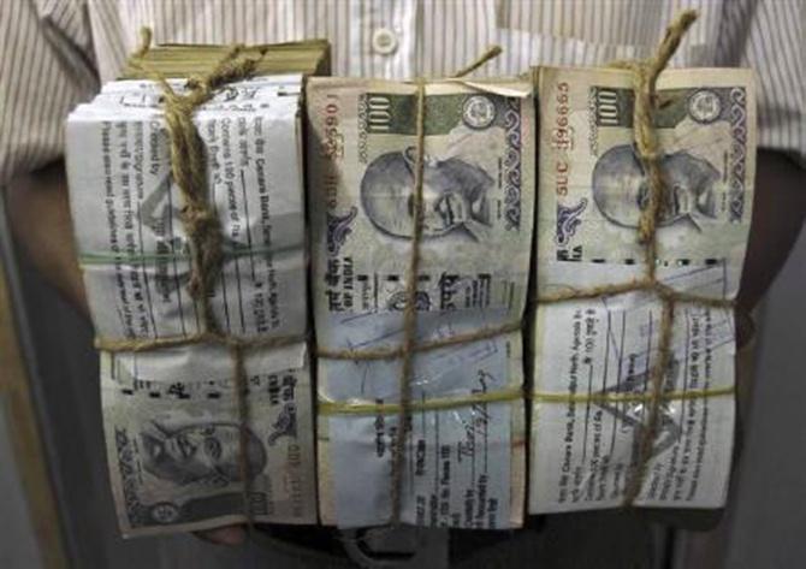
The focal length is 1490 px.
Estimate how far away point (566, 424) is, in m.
0.541
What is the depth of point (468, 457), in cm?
54.7
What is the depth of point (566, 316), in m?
0.532
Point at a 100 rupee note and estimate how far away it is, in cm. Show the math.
Position in the image: (448, 292)
Opposite edges: (412, 87), (426, 523)
Size in pixels = sqrt((426 - 412)^2 + (523 - 87)^2) = 436 px
Real size ≈ 15.5 cm
Distance = focal length * real size / size in pixels = 1490 * 15.5 / 436 = 53.0 cm
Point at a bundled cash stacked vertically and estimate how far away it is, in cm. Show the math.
Position in the image: (158, 306)
Opposite edges: (169, 49), (215, 522)
Size in pixels = sqrt((215 - 169)^2 + (522 - 49)^2) = 475 px
Real size ≈ 16.6 cm
Distance = focal length * real size / size in pixels = 1490 * 16.6 / 475 = 52.1 cm
